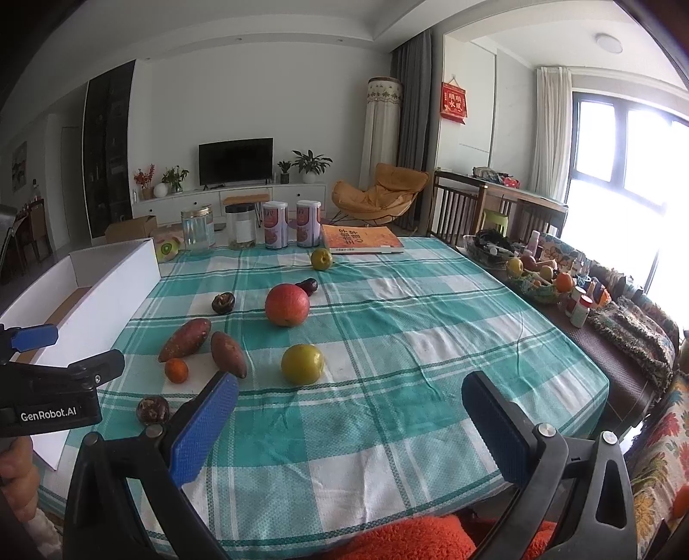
### I'm wondering whether the red apple at (285, 302) is less wide than 10 cm.
yep

### Compare the depth of the red apple at (285, 302) and the orange book at (340, 240). Which is farther?
the orange book

